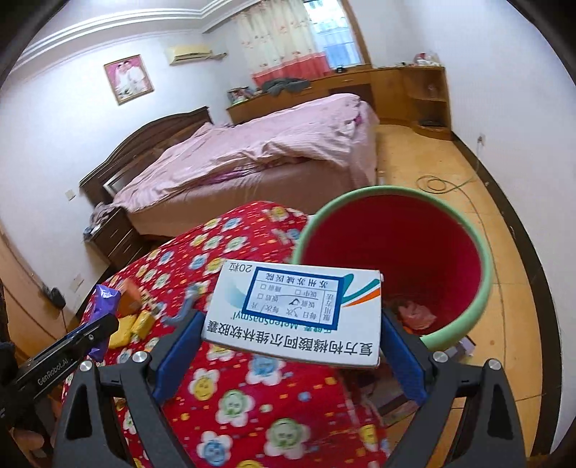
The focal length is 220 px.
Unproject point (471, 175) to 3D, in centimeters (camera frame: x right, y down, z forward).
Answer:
(135.1, -55.8, 115.1)

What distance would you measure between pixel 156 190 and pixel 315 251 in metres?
1.500

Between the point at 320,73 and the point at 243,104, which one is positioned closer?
the point at 320,73

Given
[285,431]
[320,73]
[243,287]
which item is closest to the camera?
[243,287]

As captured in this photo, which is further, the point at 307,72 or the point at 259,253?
the point at 307,72

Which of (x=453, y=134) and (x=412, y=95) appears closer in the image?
(x=453, y=134)

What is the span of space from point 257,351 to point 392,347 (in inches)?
2.43

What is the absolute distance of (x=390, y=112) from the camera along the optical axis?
2.206m

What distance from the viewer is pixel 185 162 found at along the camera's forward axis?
161.0 cm

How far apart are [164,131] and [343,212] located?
2.756m

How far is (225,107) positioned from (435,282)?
3879 mm

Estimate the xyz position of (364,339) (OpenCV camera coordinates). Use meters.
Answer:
(0.034, 0.040, 0.089)

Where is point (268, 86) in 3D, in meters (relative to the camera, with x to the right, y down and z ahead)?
(-0.317, -2.491, 2.689)

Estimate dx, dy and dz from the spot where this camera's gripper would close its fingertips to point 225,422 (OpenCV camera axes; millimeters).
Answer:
(-59, 123, 23)

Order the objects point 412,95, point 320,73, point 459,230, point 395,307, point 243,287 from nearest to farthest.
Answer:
point 243,287 → point 459,230 → point 395,307 → point 412,95 → point 320,73

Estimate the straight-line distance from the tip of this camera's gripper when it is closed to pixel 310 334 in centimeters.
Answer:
3.7

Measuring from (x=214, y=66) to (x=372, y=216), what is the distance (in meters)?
4.042

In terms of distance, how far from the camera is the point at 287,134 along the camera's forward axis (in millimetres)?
818

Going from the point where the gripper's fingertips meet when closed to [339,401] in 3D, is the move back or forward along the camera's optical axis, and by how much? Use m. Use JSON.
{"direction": "forward", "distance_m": 0.021}

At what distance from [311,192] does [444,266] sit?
631mm

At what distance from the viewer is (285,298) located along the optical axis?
105 millimetres

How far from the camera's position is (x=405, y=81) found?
165.9 cm

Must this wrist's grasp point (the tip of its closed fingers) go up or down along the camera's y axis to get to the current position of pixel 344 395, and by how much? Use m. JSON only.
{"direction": "down", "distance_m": 0.093}

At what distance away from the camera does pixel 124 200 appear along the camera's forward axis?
155.0 cm

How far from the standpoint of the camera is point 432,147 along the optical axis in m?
1.601

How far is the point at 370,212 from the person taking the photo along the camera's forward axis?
31.8 cm

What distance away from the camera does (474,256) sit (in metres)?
0.193
